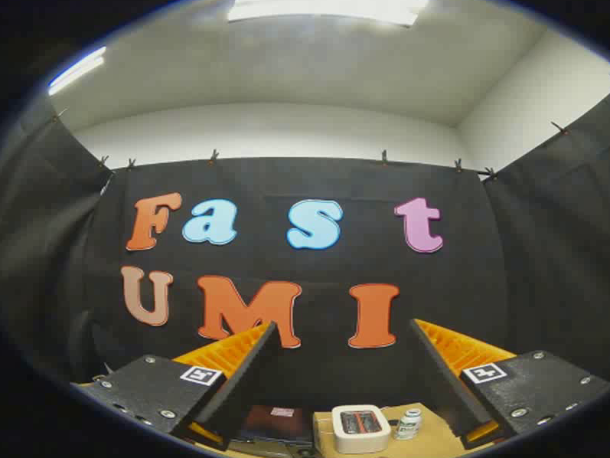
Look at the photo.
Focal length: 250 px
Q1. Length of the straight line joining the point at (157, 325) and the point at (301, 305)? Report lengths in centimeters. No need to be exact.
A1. 57 centimeters.

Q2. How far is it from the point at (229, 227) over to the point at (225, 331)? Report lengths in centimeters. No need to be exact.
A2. 43 centimeters.

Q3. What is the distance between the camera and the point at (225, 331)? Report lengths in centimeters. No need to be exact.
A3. 75 centimeters.

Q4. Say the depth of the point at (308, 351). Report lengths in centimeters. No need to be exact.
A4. 72 centimeters.

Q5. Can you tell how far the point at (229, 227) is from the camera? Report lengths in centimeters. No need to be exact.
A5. 94 centimeters.

